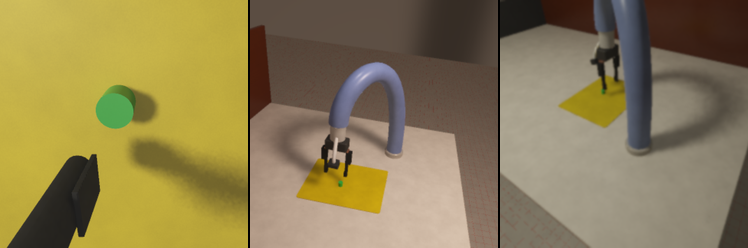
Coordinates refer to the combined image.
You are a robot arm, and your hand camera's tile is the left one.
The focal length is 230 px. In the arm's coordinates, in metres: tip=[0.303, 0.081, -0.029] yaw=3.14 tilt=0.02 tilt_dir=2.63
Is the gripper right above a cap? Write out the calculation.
Cap: at (116, 107)
Spot straight below the gripper: (171, 136)
Gap right in the image: about -0.029 m
Gap up in the image: about 0.025 m
Image right, in the arm's axes = (cos(yaw), sin(yaw)) = (cos(3.14), sin(3.14)) = (-1.000, 0.002)
Image up, in the arm's axes = (-sin(yaw), cos(yaw)) = (-0.002, -1.000)
Move = gap right * image right + gap up * image up = -0.029 * (-1.000, 0.002) + 0.025 * (-0.002, -1.000) = (0.029, -0.025) m
New position = tip + move = (0.303, 0.081) + (0.029, -0.025) = (0.332, 0.056) m
Distance to move = sqrt(0.029^2 + (-0.025)^2) = 0.038 m
Lined up (within 0.02 m)? 0.038 >= 0.02, so no
